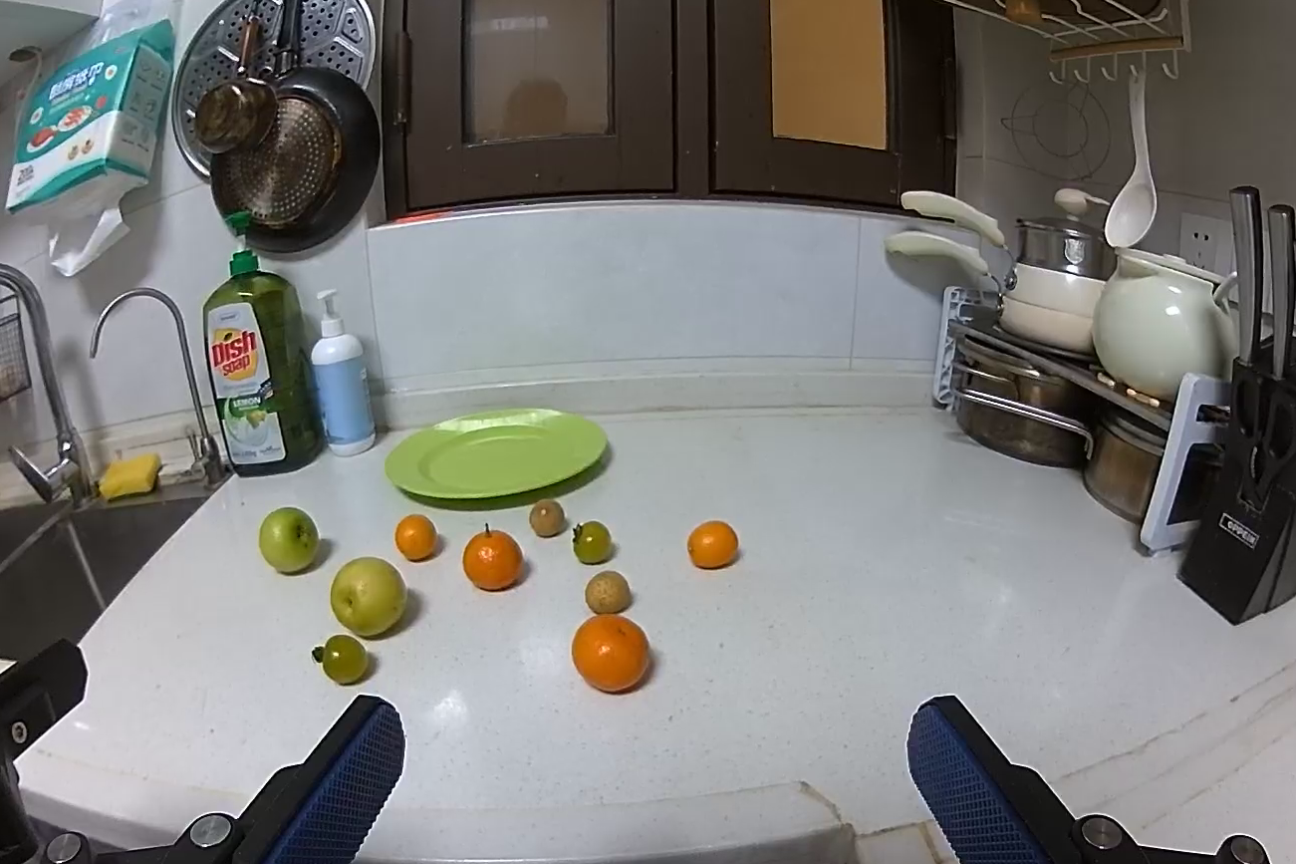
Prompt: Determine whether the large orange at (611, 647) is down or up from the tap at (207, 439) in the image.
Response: down

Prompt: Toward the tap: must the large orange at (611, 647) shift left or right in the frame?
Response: left

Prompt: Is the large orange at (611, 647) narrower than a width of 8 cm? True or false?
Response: true

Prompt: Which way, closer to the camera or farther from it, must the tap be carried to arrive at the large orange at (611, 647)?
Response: closer

